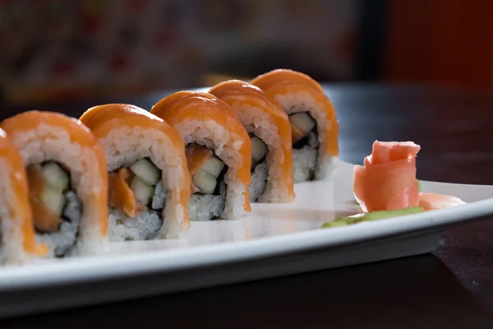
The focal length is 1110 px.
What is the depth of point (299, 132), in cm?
48.2
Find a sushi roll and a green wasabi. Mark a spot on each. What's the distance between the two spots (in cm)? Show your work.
Sushi roll: pixel (141, 173), depth: about 38.3 cm
Green wasabi: pixel (371, 216), depth: about 37.9 cm
Offset across the image: about 8.1 cm
Depth offset = 38.3 - 37.9 = 0.4 cm
Straight-line distance = sqrt(offset across the image^2 + depth offset^2) = sqrt(8.1^2 + 0.4^2) = 8.1 cm
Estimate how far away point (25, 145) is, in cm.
34.6
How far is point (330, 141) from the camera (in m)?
0.487
